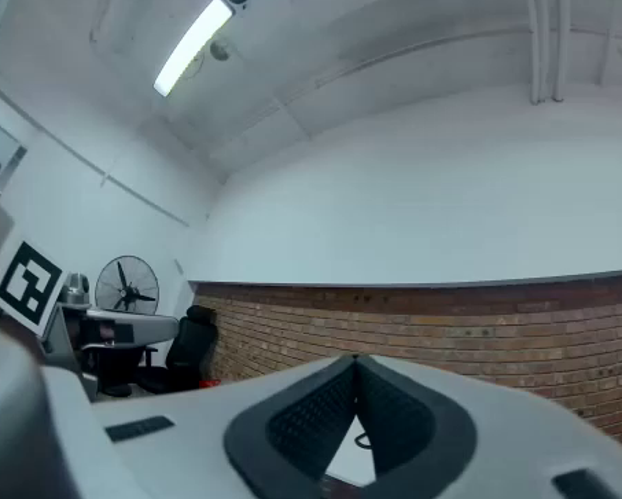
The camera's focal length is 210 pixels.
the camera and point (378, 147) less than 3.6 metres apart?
yep
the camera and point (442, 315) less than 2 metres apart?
yep
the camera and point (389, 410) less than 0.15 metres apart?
yep
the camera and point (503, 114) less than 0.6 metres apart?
nope
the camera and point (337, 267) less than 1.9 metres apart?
yep
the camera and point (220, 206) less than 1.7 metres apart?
nope
